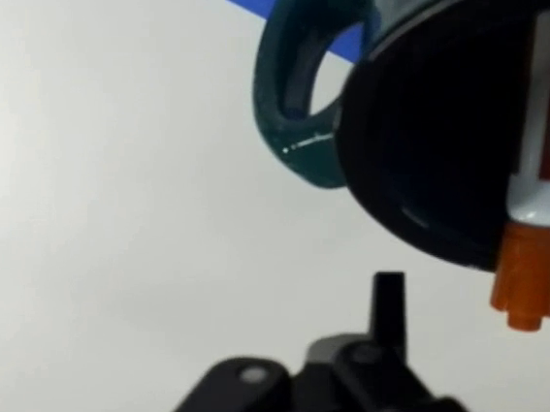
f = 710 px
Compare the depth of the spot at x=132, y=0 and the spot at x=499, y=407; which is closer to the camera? the spot at x=132, y=0
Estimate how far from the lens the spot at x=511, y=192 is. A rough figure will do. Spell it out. seventeen centimetres
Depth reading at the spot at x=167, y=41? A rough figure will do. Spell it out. twenty-eight centimetres
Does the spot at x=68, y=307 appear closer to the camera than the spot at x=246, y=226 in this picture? no
